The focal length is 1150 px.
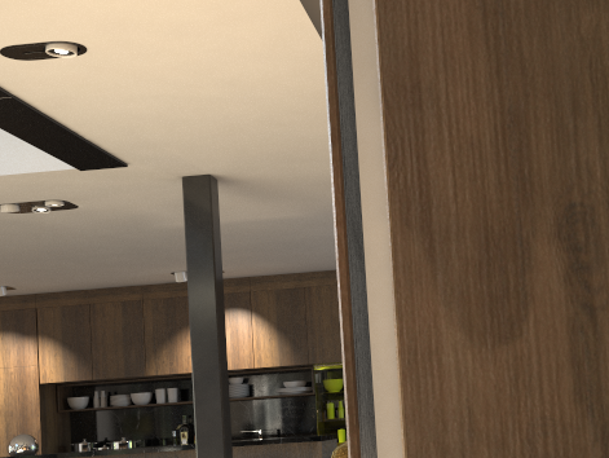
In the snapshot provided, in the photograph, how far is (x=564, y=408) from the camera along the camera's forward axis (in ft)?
3.93

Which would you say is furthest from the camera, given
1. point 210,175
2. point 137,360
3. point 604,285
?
point 137,360

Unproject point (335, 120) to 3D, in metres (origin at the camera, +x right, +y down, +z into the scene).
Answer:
(0.04, -0.12, 1.31)

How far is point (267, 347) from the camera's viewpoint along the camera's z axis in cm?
1191

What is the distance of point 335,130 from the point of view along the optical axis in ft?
4.29

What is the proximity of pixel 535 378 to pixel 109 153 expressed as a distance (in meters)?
5.50

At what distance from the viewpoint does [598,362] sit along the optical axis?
3.94ft

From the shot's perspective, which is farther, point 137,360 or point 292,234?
point 137,360

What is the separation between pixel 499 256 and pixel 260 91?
4.30 metres

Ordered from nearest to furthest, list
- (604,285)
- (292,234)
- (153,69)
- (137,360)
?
1. (604,285)
2. (153,69)
3. (292,234)
4. (137,360)

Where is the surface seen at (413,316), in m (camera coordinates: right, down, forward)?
(0.12, 0.10, 1.25)

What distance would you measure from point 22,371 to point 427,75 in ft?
38.2

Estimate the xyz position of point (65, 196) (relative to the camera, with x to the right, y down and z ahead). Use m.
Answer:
(-1.52, -0.20, 7.60)

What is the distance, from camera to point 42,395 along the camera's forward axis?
12.4 m

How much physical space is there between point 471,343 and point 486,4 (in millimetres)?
377

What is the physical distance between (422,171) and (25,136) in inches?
198

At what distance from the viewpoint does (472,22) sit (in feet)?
4.21

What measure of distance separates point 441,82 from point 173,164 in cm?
567

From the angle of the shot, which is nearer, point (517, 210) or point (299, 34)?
point (517, 210)

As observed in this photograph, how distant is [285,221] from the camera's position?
894cm

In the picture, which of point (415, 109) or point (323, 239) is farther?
point (323, 239)

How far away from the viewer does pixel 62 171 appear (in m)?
6.91

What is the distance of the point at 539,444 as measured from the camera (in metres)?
1.20
